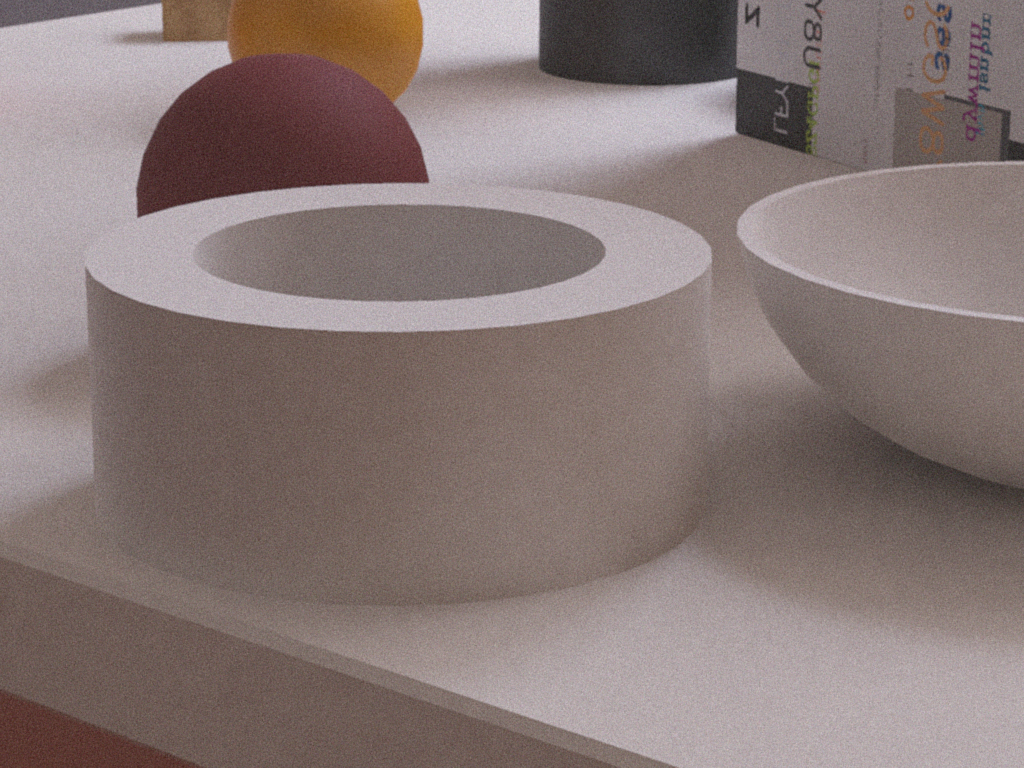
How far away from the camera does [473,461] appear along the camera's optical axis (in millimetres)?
457

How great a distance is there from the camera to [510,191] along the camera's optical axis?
552mm

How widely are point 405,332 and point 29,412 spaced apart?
0.481 ft

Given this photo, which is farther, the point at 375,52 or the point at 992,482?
the point at 375,52

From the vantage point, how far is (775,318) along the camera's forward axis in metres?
0.523

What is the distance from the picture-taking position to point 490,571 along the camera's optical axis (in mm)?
464

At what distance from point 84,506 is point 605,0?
1.511 feet

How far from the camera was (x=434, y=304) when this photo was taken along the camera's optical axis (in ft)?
1.529

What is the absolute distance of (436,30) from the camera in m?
1.051

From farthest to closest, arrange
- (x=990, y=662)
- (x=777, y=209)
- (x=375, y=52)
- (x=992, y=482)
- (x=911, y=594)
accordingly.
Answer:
(x=375, y=52)
(x=777, y=209)
(x=992, y=482)
(x=911, y=594)
(x=990, y=662)

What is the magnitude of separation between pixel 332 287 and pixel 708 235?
20.3 centimetres

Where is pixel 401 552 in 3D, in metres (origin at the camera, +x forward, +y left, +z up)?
(0.460, 0.019, -0.028)

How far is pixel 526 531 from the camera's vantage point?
46.4 cm

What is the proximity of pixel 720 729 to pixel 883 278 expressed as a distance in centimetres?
19.4

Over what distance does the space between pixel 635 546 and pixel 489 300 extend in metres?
0.051

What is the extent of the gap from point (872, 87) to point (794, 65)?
39 mm

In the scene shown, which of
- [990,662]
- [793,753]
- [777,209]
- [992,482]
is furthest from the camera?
[777,209]

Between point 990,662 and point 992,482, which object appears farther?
point 992,482

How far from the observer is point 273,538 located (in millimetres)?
463

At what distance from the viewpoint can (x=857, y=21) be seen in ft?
2.604

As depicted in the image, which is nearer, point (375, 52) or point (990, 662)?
point (990, 662)

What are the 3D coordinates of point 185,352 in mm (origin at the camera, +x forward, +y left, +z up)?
(462, 55, 5)

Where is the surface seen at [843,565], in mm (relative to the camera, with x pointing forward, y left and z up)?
(482, -58, -32)
